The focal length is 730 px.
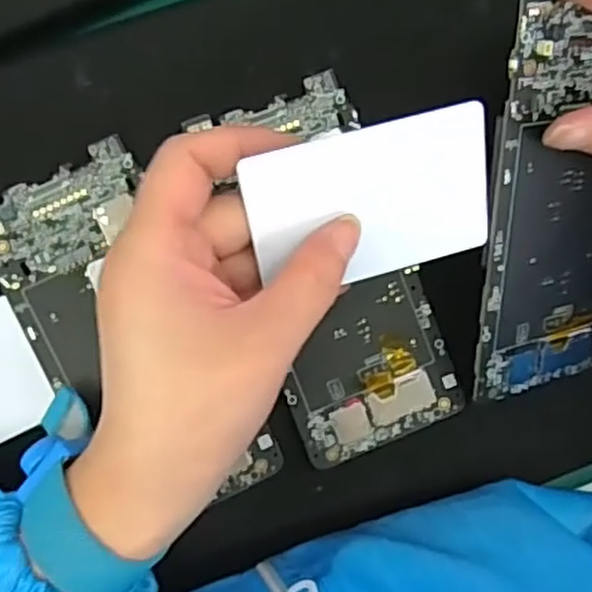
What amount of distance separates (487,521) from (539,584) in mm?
34

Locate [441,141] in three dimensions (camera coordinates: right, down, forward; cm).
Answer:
(5.0, -5.3, 24.9)

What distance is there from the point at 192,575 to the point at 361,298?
13.9cm

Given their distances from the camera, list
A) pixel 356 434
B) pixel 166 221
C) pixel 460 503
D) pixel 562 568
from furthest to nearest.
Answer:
pixel 356 434 > pixel 460 503 > pixel 562 568 > pixel 166 221

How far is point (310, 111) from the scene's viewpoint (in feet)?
1.02

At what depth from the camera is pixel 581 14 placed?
0.804 ft

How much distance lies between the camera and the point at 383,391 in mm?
310

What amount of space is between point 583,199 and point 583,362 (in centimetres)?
7.9

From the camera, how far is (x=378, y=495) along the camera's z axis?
0.32 metres

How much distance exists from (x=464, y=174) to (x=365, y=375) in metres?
0.10

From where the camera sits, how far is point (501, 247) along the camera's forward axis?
0.27m

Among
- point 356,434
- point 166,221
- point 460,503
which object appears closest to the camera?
point 166,221

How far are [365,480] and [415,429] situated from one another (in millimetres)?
32

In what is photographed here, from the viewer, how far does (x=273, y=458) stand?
1.024ft

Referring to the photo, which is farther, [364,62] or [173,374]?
[364,62]

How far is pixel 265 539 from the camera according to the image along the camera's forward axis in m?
0.32

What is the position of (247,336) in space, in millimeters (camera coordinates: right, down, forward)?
(-15, 12, 225)

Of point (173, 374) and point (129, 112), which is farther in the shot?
point (129, 112)

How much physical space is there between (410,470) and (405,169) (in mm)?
139

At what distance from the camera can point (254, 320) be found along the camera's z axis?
0.23 metres

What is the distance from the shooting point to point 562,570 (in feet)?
0.80

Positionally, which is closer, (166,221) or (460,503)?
(166,221)

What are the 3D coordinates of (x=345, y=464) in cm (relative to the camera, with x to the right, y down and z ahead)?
(2.2, 7.5, 31.9)
